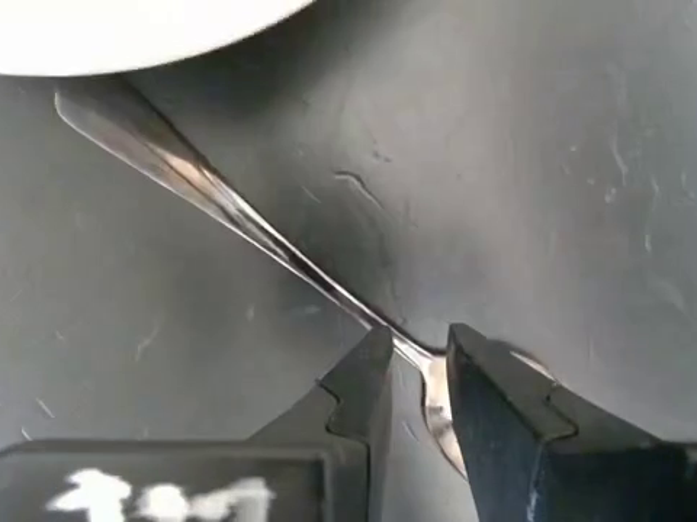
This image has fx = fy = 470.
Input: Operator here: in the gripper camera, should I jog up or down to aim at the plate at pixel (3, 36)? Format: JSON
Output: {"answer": "up"}
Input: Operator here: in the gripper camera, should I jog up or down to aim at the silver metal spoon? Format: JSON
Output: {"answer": "up"}
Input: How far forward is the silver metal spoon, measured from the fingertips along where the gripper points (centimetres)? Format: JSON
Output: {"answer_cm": 4.8}
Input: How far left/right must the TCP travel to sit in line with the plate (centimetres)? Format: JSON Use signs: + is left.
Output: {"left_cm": 7.9}
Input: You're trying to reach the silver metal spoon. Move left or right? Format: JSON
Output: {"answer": "left"}
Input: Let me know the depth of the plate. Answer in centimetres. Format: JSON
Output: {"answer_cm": 8.6}
